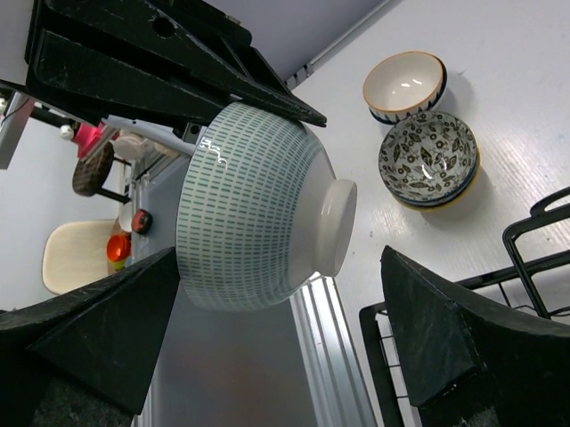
**Question:** the move from the rack at column 398, row 414 to the dark leaf-patterned bowl at column 428, row 162 in camera left/right, up/down, forward/back?
A: left 63 mm, down 305 mm, forward 72 mm B: right 63 mm, up 305 mm, forward 72 mm C: left 63 mm, up 305 mm, forward 72 mm D: right 63 mm, down 305 mm, forward 72 mm
**Answer:** B

**Question:** With fingers that open to 49 mm, is the dark leaf-patterned bowl at column 428, row 162 too wide for the gripper to close around it?
A: Yes B: No
**Answer:** A

